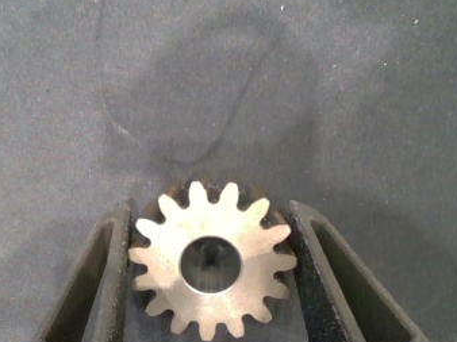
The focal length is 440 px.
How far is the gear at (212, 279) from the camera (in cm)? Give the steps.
Physical size ≈ 3.6 cm
Opposite edges: (212, 203), (212, 337)
Size in pixels = 337 − 203 = 134 px
Depth = focal length × physical size / size in pixels = 440 × 3.6 / 134 = 11.8 cm
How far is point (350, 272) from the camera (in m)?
0.094
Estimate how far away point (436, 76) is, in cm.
11.2
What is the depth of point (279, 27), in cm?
11.4
